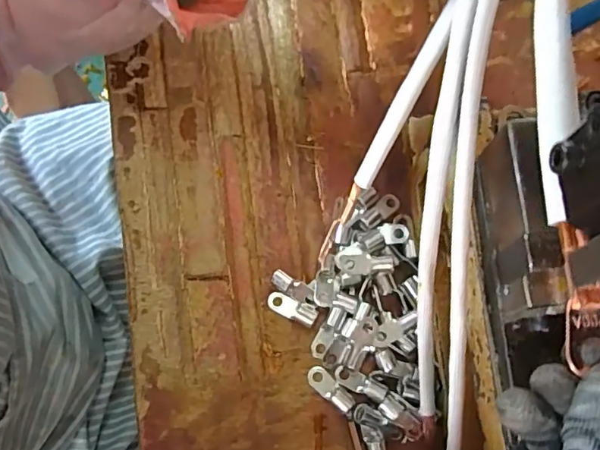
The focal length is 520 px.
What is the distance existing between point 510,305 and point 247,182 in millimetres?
186

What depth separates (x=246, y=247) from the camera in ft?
1.090

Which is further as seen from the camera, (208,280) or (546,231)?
(208,280)

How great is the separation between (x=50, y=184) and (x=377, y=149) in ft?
0.994

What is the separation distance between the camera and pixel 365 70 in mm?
382

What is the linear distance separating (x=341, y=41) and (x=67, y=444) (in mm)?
381

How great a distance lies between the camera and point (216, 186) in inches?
13.54

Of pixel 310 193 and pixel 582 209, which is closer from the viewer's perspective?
pixel 582 209

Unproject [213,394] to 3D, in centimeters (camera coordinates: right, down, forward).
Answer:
(-5.2, 10.2, 29.9)

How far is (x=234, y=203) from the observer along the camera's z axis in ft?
1.115

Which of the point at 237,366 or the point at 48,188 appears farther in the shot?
the point at 48,188

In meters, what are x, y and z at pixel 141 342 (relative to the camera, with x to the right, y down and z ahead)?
(-0.096, 0.072, 0.307)

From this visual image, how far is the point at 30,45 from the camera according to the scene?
0.327 metres

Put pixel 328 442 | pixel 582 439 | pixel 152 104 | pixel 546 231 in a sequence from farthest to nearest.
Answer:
pixel 152 104 > pixel 328 442 > pixel 546 231 > pixel 582 439

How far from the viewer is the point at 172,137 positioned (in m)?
0.354

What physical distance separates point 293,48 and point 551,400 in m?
0.289

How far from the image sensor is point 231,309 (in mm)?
318

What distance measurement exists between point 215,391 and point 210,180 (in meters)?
0.134

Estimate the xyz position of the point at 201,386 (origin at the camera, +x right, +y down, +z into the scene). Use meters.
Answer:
(-0.059, 0.097, 0.299)

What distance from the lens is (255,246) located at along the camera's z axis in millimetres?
332

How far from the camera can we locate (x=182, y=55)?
0.375 metres

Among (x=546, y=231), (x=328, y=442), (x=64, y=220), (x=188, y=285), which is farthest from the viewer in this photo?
(x=64, y=220)

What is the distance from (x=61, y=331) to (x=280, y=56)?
25.0 cm
